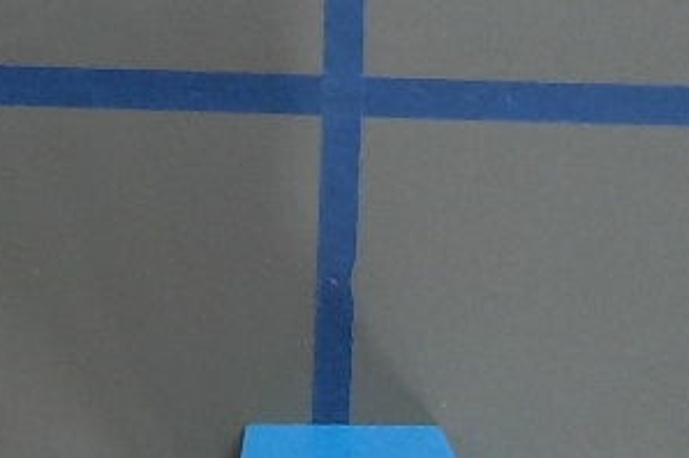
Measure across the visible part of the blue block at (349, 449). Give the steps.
Real span ≈ 4.9 cm
Opposite edges: (244, 448), (452, 451)
Span in pixels = √((452 - 244)² + (451 - 448)²) = 208 px
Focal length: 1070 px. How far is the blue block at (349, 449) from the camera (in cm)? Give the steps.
Depth = focal length × real span / span in pixels = 1070 × 4.9 / 208 = 25.2 cm
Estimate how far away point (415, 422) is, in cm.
27.5
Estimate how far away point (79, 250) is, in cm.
27.2
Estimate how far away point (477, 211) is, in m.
0.270
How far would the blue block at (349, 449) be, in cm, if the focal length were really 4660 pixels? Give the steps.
Depth = focal length × real span / span in pixels = 4660 × 4.9 / 208 = 109.8 cm
